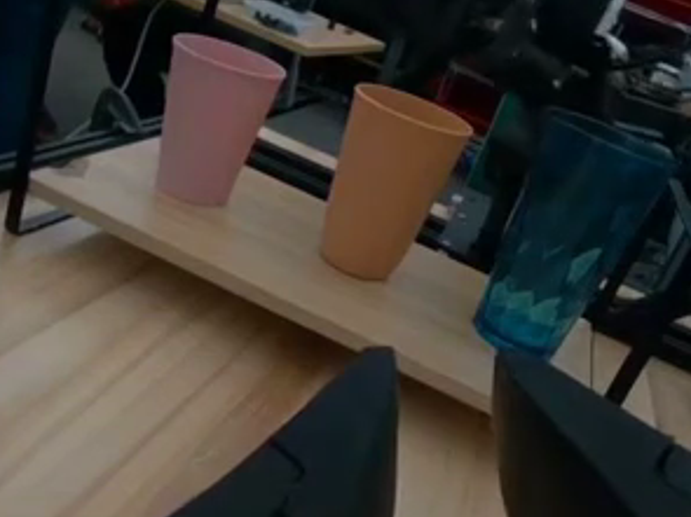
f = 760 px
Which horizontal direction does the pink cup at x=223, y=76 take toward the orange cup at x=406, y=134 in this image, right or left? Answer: Right
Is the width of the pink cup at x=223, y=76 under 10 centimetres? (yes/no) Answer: Yes
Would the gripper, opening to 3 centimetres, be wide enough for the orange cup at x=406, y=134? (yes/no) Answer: No
